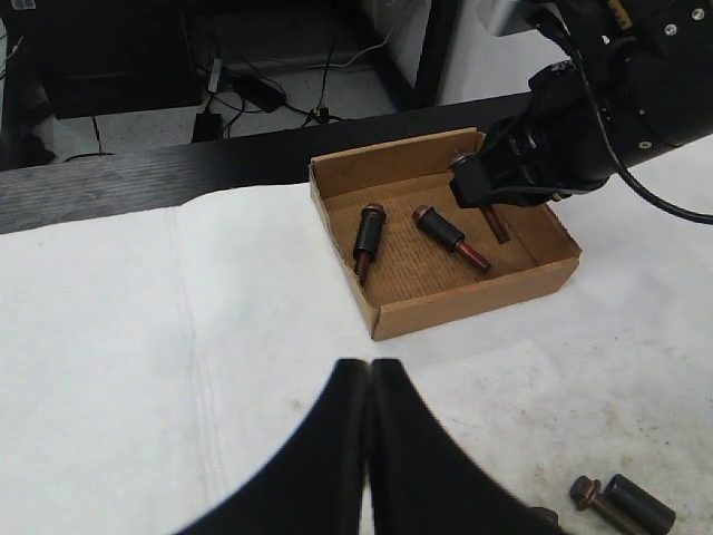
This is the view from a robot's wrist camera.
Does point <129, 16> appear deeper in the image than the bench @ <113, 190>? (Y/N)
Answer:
Y.
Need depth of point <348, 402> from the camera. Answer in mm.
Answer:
95 mm.
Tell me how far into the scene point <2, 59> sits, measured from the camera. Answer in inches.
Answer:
60 in, roughly.
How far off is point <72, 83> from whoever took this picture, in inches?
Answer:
Estimated at 59 in.
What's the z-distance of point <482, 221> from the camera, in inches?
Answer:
The camera is 18 in from point <482, 221>.
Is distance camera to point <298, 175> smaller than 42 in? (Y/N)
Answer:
Y.
